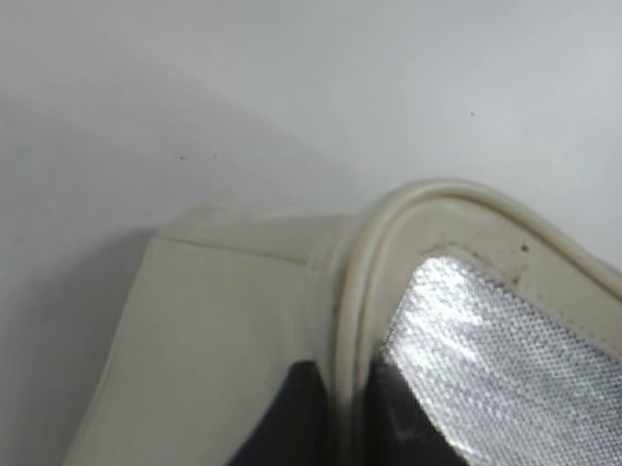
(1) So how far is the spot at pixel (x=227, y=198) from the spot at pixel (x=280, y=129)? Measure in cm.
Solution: 3.8 cm
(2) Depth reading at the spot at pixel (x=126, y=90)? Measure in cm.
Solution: 26.5 cm
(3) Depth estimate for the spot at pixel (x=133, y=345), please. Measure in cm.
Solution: 25.3 cm
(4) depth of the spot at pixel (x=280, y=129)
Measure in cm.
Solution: 28.8 cm
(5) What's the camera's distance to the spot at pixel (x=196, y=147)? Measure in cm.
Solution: 27.6 cm
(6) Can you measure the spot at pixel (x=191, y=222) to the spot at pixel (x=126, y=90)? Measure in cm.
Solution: 5.8 cm
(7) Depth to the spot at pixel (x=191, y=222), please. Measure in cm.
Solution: 26.9 cm
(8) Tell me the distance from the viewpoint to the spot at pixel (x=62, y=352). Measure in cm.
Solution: 25.7 cm
